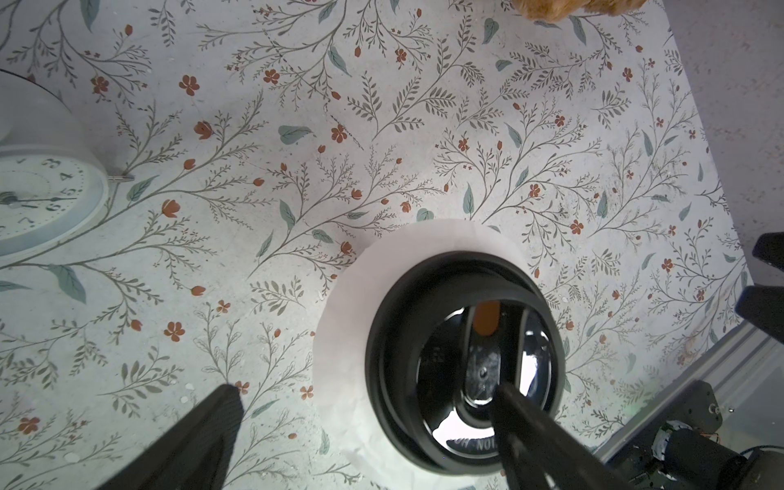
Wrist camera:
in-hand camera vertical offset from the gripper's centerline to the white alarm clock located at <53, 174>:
up 44 mm
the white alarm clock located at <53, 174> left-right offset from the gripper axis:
left 212 mm
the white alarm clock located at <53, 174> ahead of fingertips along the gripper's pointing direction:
119 mm
